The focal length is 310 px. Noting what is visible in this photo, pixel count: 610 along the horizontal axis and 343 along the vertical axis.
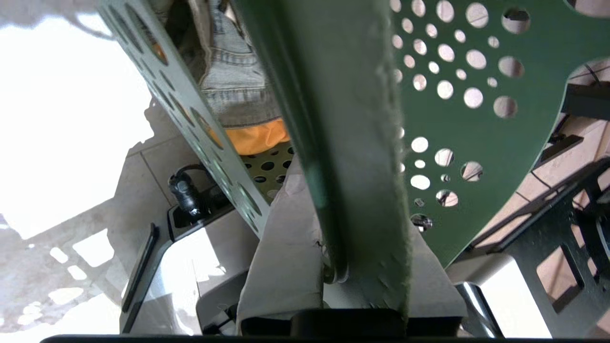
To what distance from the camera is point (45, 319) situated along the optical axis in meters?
0.596

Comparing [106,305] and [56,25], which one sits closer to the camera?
[56,25]

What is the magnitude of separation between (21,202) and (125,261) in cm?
20.4

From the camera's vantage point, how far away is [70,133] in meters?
0.501

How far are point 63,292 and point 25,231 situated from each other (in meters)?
0.148

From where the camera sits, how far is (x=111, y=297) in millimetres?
642

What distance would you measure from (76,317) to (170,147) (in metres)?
0.403

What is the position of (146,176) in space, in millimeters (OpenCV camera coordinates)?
(-303, 4, 590)

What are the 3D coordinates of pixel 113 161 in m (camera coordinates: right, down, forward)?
(-0.341, -0.024, 0.551)

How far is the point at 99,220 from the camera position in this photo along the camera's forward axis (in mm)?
577

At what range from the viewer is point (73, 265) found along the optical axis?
584 mm

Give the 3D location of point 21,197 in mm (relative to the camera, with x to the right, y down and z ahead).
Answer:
(-462, 38, 503)

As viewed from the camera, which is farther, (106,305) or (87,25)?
(106,305)

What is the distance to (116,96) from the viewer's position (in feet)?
1.693

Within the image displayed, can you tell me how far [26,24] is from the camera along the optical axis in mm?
424

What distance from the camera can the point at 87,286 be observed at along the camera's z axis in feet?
2.008

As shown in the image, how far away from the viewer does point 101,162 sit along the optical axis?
542 millimetres

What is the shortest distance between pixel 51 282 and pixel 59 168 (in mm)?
232

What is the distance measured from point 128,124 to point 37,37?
0.535 ft

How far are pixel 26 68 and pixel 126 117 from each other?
139 mm
